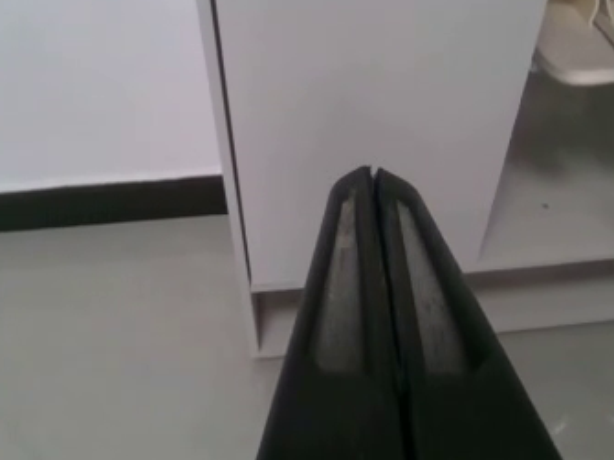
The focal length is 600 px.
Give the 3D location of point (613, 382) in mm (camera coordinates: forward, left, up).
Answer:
(645, -334, -166)

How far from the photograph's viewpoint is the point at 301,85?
1.346 feet

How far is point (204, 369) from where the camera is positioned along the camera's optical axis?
0.65 metres

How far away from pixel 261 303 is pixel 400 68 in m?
0.30

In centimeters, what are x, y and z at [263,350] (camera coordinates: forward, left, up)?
(64.5, 4.7, -12.8)

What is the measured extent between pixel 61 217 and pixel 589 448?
0.66m

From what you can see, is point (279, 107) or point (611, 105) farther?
point (611, 105)

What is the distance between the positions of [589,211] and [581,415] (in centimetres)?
21.4

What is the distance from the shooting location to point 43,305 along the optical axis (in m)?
0.70

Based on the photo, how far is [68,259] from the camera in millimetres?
742

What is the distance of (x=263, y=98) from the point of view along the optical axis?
415mm

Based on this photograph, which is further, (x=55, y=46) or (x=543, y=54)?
(x=55, y=46)

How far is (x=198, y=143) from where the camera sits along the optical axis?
2.362ft

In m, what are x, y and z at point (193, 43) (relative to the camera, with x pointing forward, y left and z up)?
(0.631, 0.120, 0.199)

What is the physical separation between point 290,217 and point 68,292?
353 mm

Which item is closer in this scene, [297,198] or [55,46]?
[297,198]

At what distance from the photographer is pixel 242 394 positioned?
25.00 inches

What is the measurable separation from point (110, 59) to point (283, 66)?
31.5cm

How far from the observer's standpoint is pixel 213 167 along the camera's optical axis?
0.74m

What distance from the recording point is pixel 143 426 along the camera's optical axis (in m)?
0.61

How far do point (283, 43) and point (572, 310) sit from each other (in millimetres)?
499
